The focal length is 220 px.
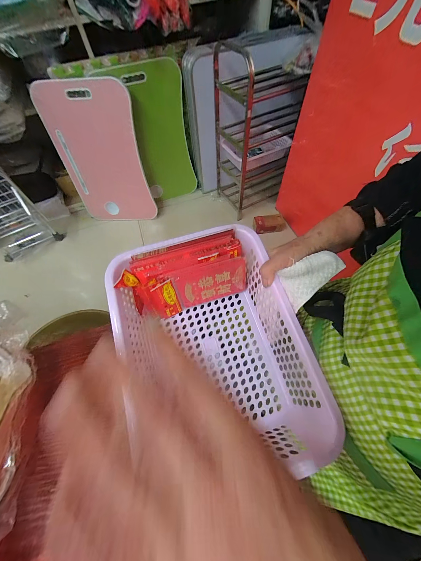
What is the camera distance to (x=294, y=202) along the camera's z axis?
1133 millimetres

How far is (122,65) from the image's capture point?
34.27 inches

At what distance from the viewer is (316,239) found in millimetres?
327

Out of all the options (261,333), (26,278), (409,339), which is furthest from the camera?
(26,278)

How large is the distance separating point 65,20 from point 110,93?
0.260 meters

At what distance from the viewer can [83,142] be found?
1.004 metres

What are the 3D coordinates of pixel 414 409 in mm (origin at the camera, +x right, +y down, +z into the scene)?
(166, 105, 176)

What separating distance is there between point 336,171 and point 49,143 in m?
1.420

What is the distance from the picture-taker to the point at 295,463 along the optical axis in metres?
0.246

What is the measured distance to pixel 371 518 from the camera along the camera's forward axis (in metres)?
0.304

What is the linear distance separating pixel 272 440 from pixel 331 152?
1.137m

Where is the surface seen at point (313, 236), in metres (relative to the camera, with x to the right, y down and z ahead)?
(0.158, -0.067, 0.329)

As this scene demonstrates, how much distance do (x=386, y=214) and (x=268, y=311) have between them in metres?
0.222

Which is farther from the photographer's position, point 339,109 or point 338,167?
point 338,167

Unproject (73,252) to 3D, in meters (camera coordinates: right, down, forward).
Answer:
(-0.822, -0.168, 1.295)

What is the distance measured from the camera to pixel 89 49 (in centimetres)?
86.8

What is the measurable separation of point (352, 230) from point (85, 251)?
4.632 ft

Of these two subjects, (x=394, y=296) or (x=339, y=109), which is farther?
(x=339, y=109)

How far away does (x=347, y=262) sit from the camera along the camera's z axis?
0.348 m

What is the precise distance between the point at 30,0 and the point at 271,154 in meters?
1.018

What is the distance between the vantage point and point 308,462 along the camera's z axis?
0.244 metres

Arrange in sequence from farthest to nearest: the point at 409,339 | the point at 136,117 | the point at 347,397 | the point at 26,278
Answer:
the point at 26,278, the point at 136,117, the point at 347,397, the point at 409,339
